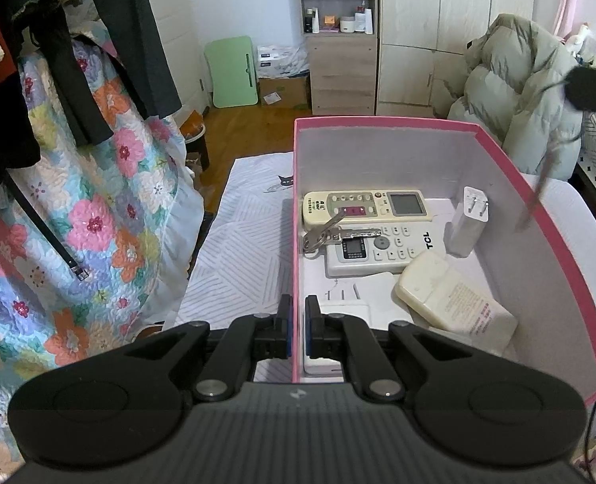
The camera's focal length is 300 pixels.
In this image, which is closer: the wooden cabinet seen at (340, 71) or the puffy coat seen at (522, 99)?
The puffy coat.
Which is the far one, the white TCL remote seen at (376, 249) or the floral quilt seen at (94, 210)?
I'd go with the floral quilt.
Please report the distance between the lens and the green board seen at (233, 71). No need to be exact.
Around 79 inches.
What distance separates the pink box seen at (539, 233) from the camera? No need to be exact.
7 inches, roughly.
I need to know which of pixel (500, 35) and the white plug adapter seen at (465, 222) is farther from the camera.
I'd go with pixel (500, 35).
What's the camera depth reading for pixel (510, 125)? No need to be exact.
The depth is 28 inches.
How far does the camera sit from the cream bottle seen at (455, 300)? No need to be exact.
Maybe 9 inches.
